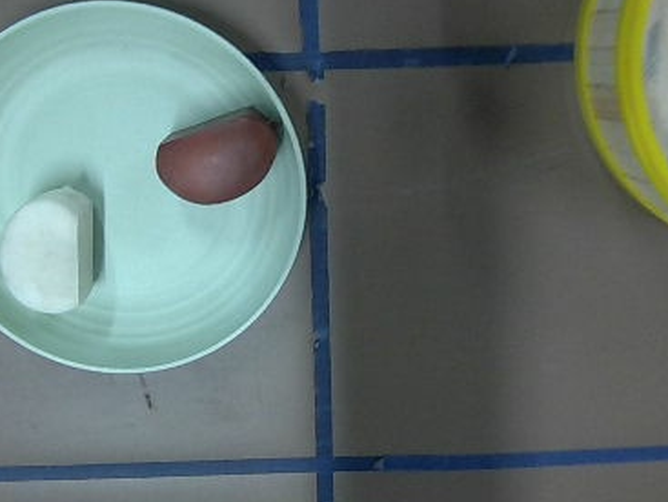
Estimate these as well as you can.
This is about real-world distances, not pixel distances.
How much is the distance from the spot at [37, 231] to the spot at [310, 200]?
14.6 centimeters
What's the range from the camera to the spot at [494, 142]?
46.5 centimeters
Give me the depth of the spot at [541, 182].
47.2 centimeters
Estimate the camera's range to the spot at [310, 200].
46.7 centimeters
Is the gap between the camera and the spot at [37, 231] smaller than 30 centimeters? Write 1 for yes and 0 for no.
0
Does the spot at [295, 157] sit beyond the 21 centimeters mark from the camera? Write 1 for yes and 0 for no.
1
